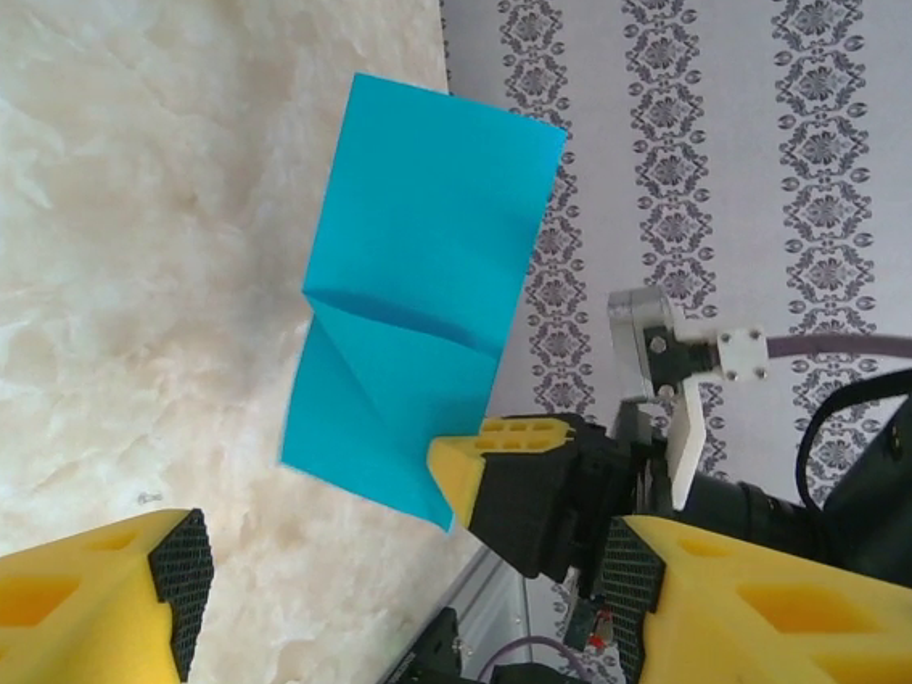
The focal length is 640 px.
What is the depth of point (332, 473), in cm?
31.3
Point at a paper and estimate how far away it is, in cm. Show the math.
Location: (439, 185)
Opposite edges: (350, 491), (462, 100)
Apparent size = sqrt((462 - 350)^2 + (491 - 100)^2) = 407 px
Real size ≈ 19.1 cm
Distance from the camera = focal length * real size / apparent size = 640 * 19.1 / 407 = 30.0 cm
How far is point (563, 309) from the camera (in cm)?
72.9
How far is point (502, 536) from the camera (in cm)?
26.7
